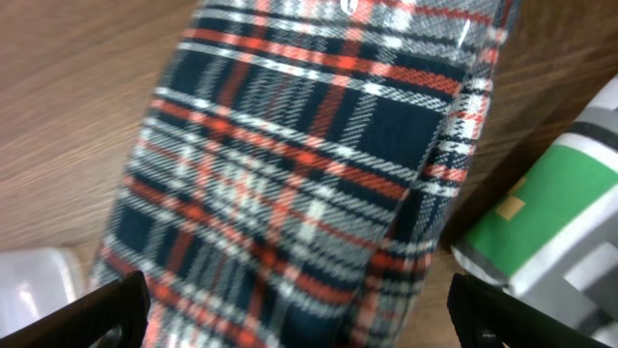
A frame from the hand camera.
Input: Find the distance between the plaid cloth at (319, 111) and the camera. (Unit: inches)
Output: The plaid cloth sits about 4.2 inches away.
Input: Say the move that gets the fingers lined up with the plaid cloth. (Unit: inches)
Output: That's 0.2 inches right and 1.8 inches up.
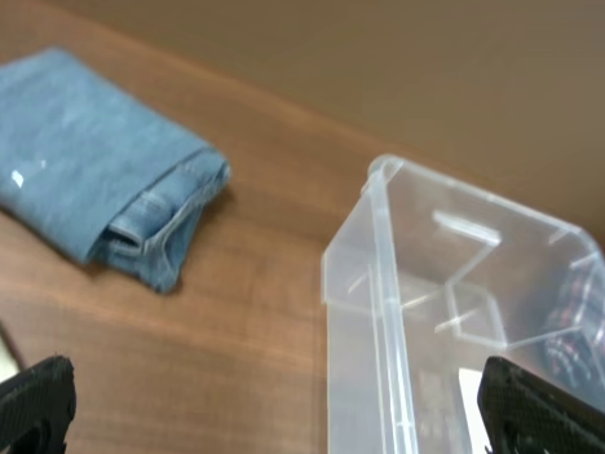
Input: Find the distance between the plaid cloth at (587, 351) and the camera. (Unit: inches)
Output: The plaid cloth at (587, 351) sits about 15.7 inches away.
